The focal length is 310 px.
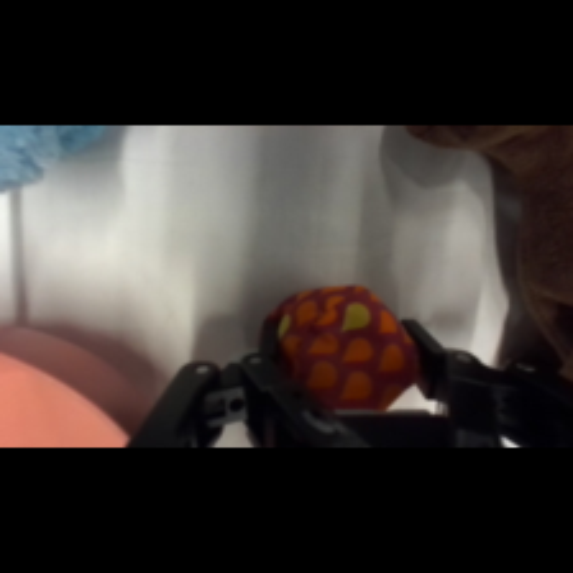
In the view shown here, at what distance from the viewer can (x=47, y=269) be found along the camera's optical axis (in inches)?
5.75

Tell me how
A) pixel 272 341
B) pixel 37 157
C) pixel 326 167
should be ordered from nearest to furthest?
pixel 37 157
pixel 272 341
pixel 326 167

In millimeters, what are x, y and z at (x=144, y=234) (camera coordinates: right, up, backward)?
(-68, 27, -148)

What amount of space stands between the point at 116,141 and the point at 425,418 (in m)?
0.17

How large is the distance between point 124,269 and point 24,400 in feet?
0.27

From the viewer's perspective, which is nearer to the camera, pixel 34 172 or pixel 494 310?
pixel 34 172

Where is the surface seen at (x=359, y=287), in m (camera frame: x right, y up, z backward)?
(0.031, 0.001, -0.135)

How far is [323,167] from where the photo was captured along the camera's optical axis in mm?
150

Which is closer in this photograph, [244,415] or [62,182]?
[244,415]

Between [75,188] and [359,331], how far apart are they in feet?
0.47

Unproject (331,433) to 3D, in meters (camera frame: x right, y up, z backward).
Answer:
(0.010, -0.033, -0.072)

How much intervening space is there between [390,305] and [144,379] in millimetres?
133

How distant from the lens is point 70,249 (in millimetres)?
146

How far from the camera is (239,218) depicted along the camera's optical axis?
0.493ft

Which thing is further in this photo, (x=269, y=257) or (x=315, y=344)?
(x=269, y=257)

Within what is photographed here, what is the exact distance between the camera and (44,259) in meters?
0.14

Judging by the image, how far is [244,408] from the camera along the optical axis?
110 mm

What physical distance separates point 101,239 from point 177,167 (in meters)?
0.05

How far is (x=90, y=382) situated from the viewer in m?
0.12

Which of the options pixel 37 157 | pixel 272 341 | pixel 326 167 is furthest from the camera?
pixel 326 167

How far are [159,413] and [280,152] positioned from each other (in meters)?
0.12

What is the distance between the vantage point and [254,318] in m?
0.16

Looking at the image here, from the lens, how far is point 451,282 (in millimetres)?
164
